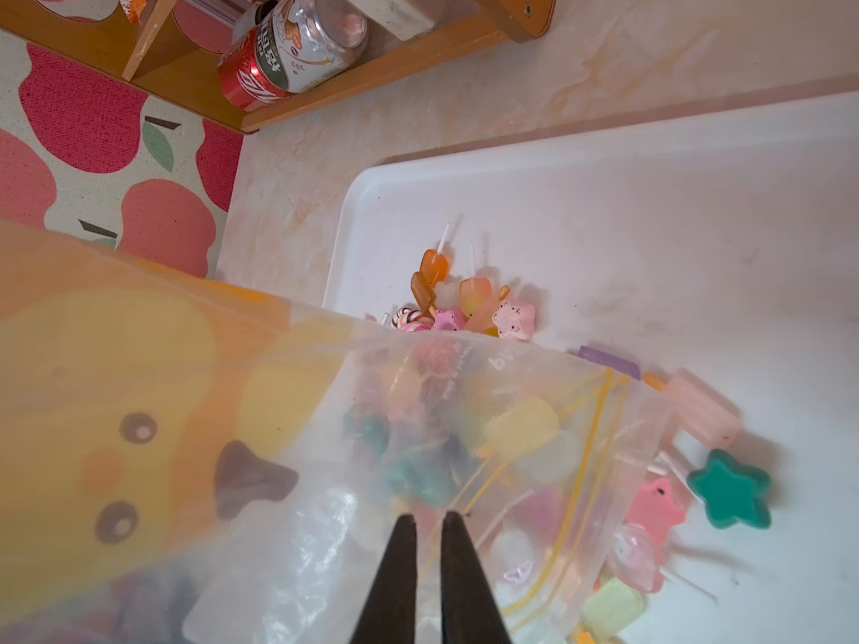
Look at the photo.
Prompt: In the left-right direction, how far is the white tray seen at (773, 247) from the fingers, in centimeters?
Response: 12.6 cm right.

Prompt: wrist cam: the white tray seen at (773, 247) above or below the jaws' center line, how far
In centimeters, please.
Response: Jog 4.0 cm up.

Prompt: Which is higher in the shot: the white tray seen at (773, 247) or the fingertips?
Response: In the shot, the white tray seen at (773, 247) appears higher than the fingertips.

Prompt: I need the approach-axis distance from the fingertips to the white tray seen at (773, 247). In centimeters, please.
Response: Looks like 7.9 cm.

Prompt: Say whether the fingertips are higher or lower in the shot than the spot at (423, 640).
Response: The fingertips are higher in the shot.

